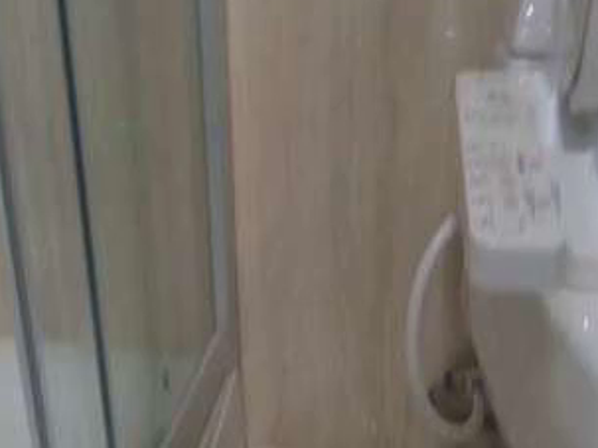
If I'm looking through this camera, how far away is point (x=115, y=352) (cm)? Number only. 67.1
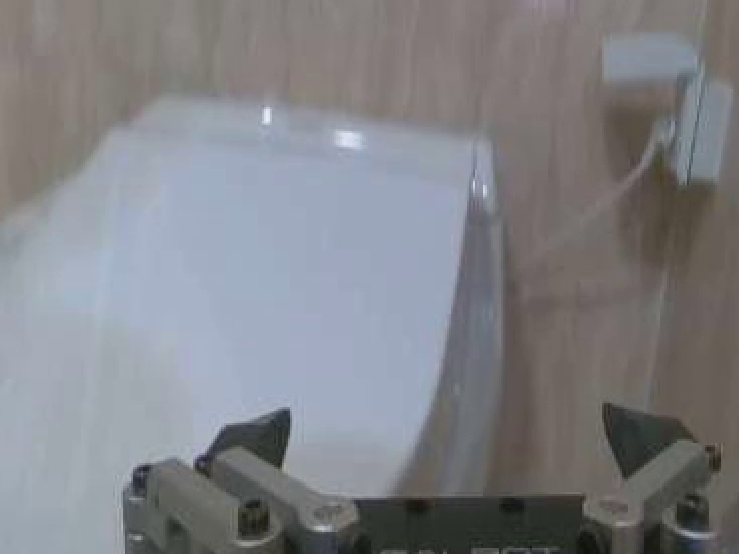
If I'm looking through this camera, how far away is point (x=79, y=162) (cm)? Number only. 100.5
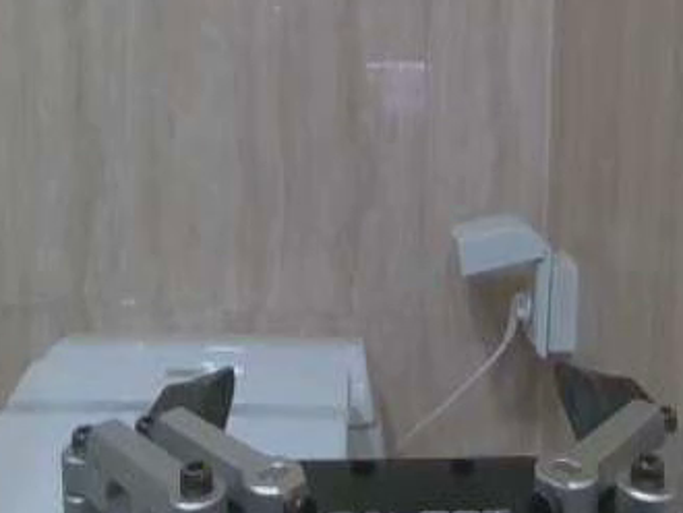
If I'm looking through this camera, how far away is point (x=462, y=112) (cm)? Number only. 97.9
